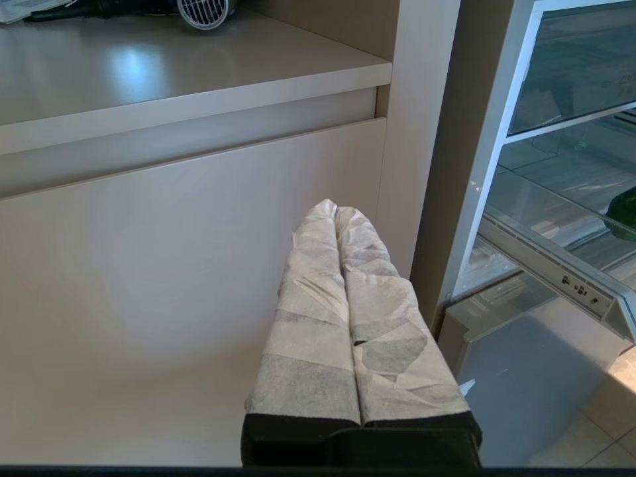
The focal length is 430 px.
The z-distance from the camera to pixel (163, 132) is 0.313 m.
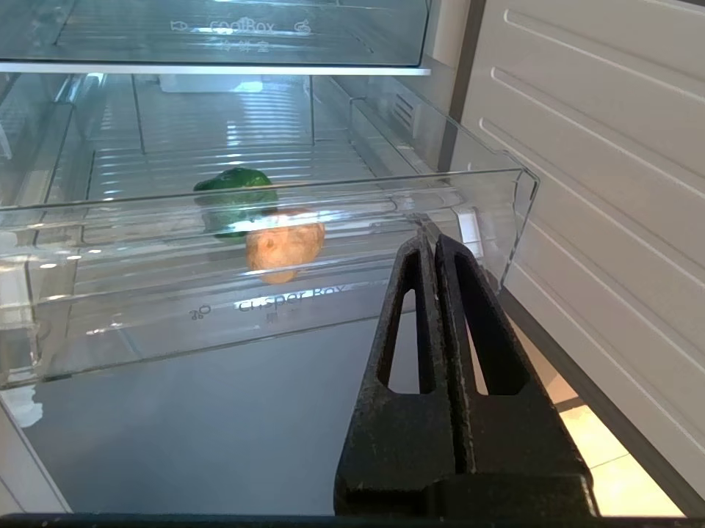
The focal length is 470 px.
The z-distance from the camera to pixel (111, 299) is 0.377 m.
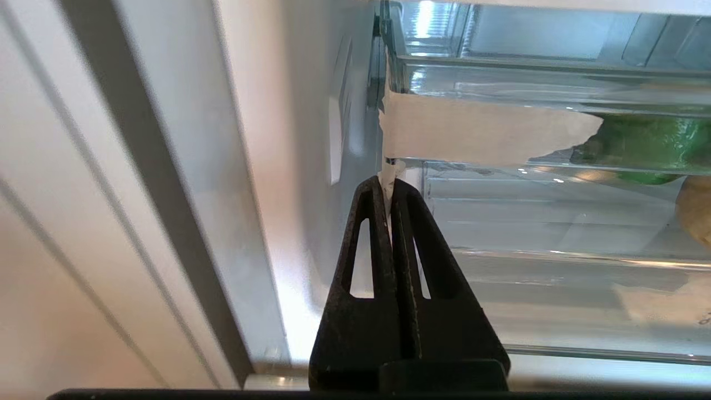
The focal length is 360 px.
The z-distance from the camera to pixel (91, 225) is 0.183 m.
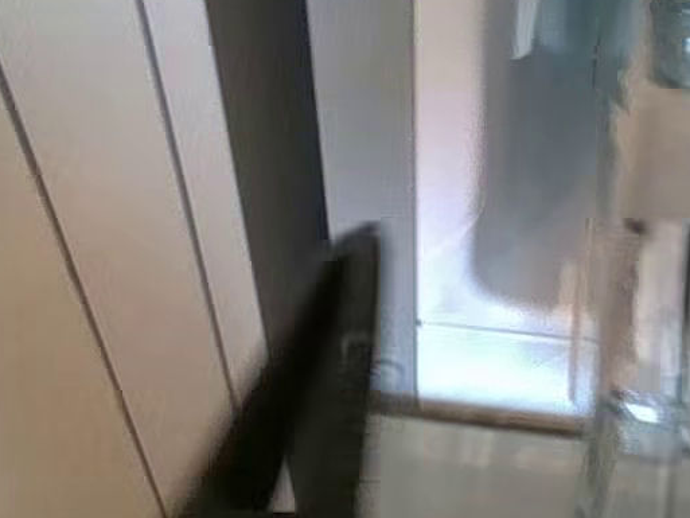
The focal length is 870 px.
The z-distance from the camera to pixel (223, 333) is 0.346 m.
